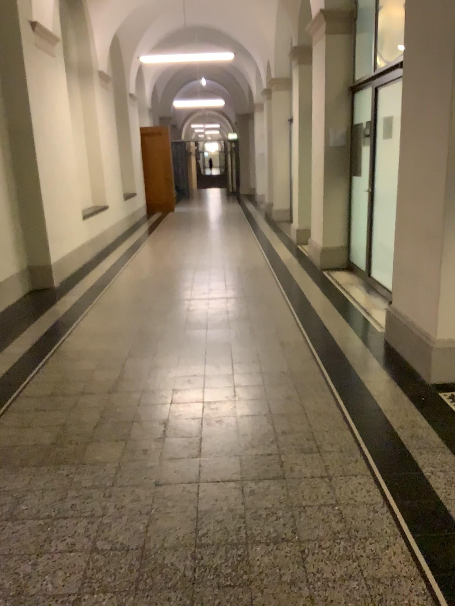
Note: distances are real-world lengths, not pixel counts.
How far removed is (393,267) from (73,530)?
2.66 m

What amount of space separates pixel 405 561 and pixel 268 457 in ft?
2.74

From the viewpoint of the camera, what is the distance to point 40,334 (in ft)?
14.6

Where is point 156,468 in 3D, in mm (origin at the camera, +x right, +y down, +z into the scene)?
(-352, 818, 2477)

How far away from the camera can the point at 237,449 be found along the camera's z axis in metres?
2.61

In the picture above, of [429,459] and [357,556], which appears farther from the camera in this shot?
[429,459]

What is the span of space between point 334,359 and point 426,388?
28.9 inches

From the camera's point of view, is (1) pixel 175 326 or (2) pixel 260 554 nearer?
(2) pixel 260 554

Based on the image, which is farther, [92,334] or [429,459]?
[92,334]

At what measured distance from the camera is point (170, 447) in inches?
105

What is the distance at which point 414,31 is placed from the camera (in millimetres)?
3027

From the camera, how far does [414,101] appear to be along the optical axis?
10.5ft

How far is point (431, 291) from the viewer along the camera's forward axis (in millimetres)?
3320

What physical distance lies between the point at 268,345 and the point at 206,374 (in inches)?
27.1

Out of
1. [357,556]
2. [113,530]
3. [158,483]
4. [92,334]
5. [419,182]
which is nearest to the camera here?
[357,556]

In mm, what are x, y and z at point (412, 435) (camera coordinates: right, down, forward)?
(963, 704, 2656)

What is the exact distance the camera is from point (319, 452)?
2564 millimetres

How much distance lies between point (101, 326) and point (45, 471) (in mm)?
2252

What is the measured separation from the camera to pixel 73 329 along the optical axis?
15.2 feet

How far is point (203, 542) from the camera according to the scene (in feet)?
6.53

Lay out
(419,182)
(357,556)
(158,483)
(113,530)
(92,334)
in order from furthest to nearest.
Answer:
(92,334)
(419,182)
(158,483)
(113,530)
(357,556)

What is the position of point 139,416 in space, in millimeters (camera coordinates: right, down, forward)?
(-521, 679, 2984)

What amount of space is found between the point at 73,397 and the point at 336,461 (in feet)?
5.64
